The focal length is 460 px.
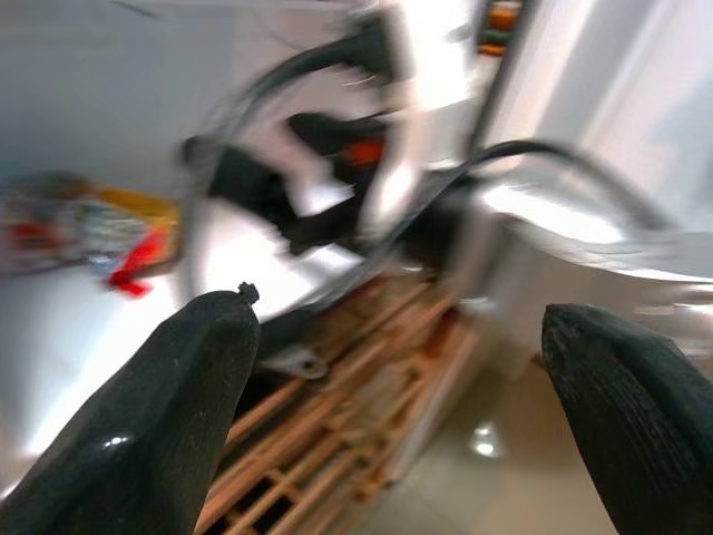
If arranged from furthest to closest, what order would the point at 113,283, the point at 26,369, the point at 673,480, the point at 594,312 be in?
the point at 113,283 → the point at 26,369 → the point at 594,312 → the point at 673,480

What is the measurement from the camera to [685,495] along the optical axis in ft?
0.20

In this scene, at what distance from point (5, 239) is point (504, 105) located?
1.175ft

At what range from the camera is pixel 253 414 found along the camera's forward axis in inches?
11.85

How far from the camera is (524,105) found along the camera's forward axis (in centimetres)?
33.7

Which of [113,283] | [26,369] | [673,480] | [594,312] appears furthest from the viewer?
[113,283]

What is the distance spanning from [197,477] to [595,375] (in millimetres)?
69

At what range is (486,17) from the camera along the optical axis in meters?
0.33

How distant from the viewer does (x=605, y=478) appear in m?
0.08

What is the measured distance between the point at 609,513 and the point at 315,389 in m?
0.27

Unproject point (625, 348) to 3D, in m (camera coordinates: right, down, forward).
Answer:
(0.042, 0.013, 0.072)

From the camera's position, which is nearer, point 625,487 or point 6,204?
point 625,487

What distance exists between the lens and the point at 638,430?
6.8cm

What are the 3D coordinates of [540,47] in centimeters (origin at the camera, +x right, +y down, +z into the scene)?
(13.1, -16.0, 32.5)

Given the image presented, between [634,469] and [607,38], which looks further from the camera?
[607,38]

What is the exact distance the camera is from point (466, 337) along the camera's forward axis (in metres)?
0.67

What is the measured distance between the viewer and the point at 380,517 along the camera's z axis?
2.810 ft

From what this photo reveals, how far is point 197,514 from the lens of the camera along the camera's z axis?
2.94 inches

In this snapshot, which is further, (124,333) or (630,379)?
(124,333)

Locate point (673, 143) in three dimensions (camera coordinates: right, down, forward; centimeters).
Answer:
(25.5, -10.2, 36.7)

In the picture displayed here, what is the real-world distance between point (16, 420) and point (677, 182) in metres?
0.48

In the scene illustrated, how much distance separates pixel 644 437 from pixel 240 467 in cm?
26.2

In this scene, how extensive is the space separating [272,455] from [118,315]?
0.13 meters
